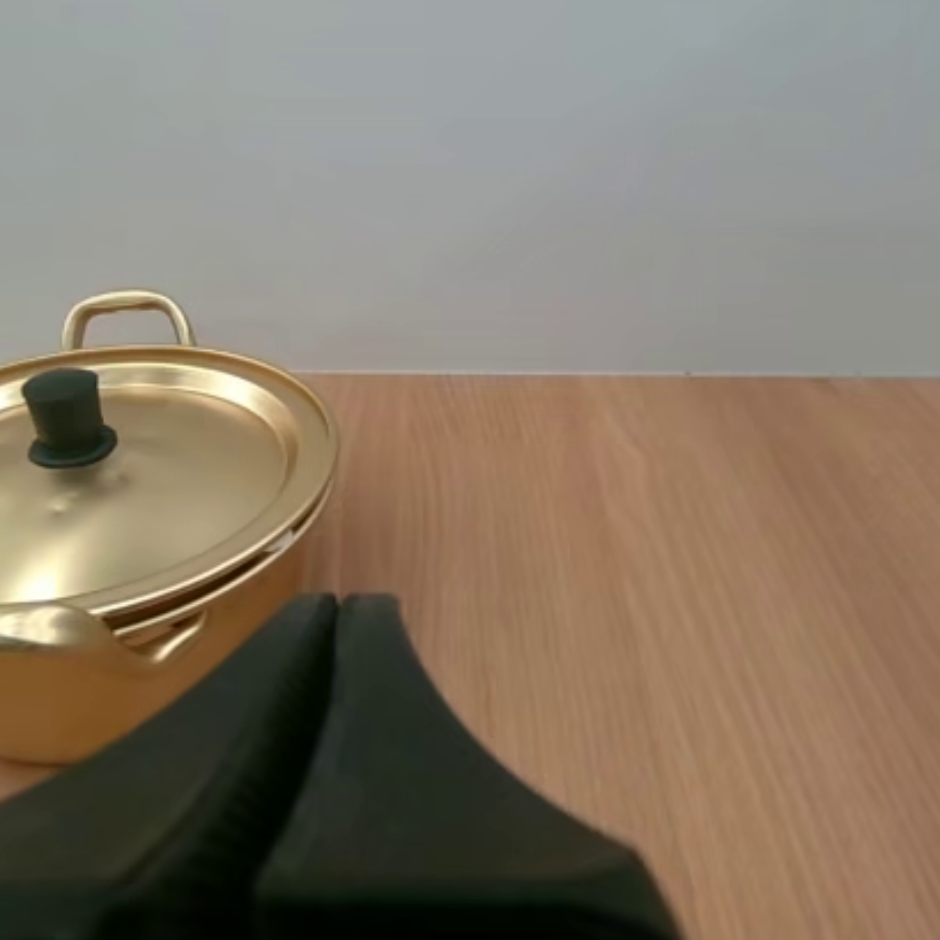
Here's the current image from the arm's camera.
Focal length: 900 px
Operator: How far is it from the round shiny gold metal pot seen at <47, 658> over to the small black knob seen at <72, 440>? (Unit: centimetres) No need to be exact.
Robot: 8
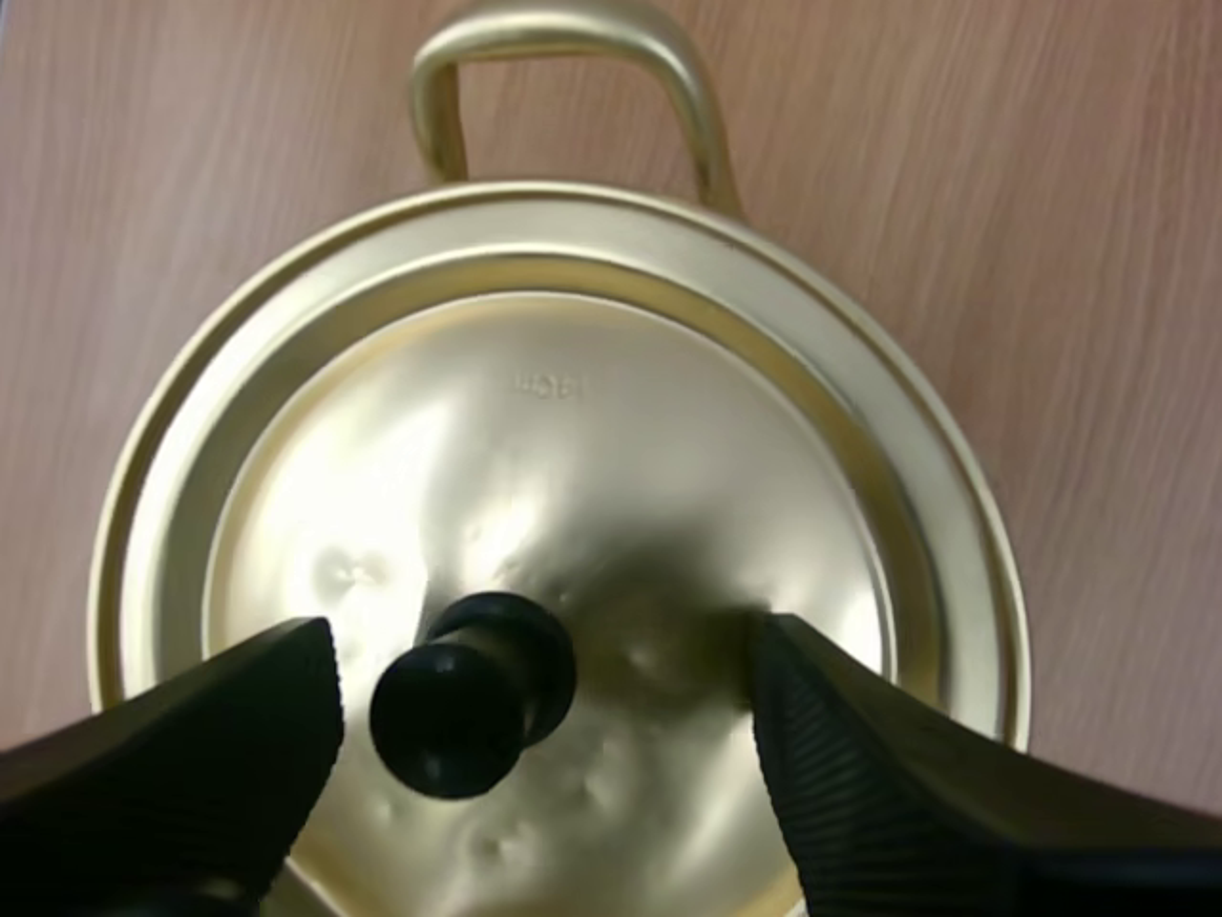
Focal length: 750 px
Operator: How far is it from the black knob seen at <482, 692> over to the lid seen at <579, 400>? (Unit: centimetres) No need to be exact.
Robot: 5
